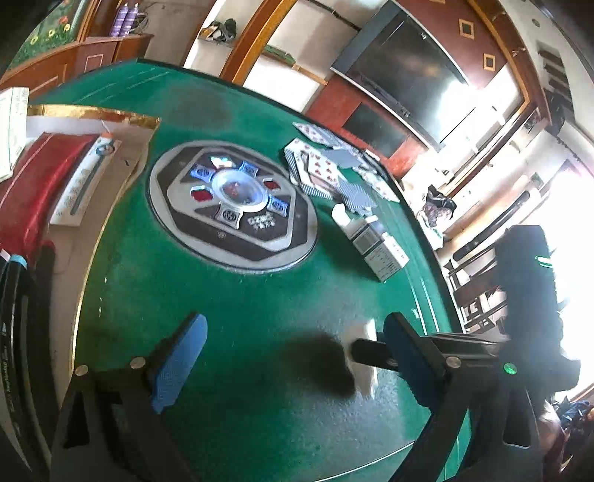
Can you tell how far pixel (350,99) is from the camera? I need it in meters. Reply in plain English. -> 1.31 m from the camera.
Let me know whether pixel (423,340) is farther from the camera than 0.044 m. -> Yes.
Figure out whether pixel (352,396) or pixel (432,209) is nearer the camera. Reply in plain English. -> Should be pixel (352,396).
Tell me if pixel (454,252) is nearer to the camera than 5 m. -> Yes.
